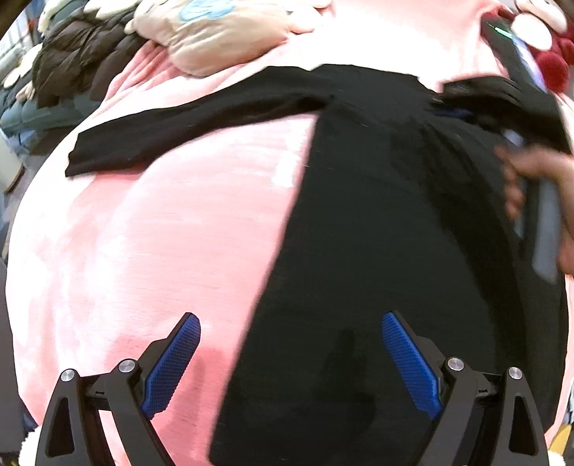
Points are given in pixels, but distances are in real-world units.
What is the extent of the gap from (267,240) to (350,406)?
0.125 metres

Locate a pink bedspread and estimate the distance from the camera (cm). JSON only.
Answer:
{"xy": [154, 241], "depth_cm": 18.1}

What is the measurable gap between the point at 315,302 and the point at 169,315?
10.3 centimetres

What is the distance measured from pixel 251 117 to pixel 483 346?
0.310 m

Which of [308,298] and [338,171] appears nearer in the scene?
[308,298]

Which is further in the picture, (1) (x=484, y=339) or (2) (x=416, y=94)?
(2) (x=416, y=94)

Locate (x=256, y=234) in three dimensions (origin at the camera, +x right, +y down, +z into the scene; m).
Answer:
(-0.022, 0.001, 0.173)

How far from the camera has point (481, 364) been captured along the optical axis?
0.120 metres

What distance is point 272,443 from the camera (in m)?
0.103

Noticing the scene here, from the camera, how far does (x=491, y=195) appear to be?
19.5 centimetres

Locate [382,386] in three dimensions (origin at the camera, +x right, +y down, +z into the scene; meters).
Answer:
(0.059, 0.094, 0.119)

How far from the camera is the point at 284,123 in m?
0.235

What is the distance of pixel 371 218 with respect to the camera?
16.8 centimetres

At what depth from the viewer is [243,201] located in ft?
0.618

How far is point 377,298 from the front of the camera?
14.3cm

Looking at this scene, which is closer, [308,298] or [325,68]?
[308,298]

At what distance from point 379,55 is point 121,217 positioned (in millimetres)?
601

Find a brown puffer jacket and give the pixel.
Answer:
[84, 54]

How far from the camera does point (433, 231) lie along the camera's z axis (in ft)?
0.547

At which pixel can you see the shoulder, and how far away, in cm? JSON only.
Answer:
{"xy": [419, 94], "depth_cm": 28.2}
